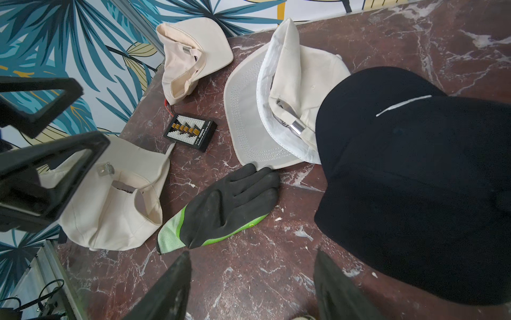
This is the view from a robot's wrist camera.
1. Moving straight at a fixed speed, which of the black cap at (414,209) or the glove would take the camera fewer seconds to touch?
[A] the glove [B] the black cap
[B] the black cap
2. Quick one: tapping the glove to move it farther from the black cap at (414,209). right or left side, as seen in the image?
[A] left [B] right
[B] right
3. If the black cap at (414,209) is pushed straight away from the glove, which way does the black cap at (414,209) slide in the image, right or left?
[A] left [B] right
[B] right
